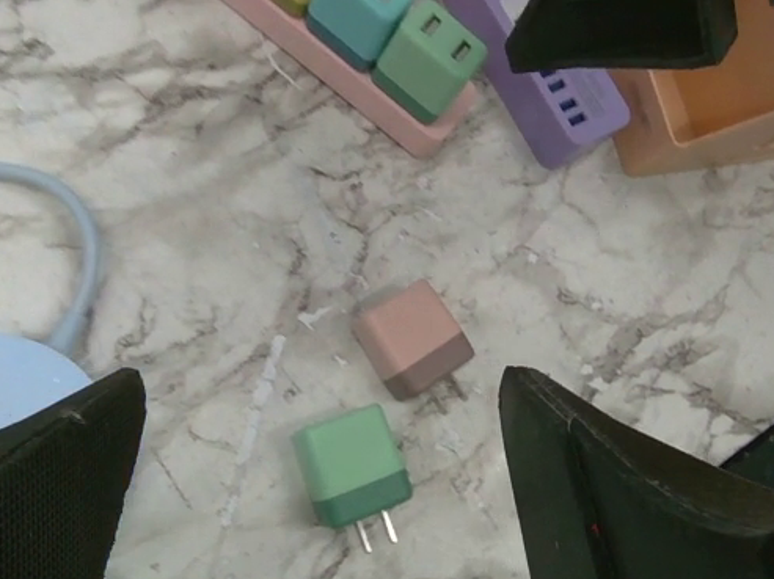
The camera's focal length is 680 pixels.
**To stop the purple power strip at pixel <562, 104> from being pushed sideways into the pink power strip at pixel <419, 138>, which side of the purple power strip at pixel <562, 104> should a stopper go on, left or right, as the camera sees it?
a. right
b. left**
b

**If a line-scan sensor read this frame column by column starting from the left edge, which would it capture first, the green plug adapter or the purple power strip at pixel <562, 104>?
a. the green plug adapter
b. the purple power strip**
a

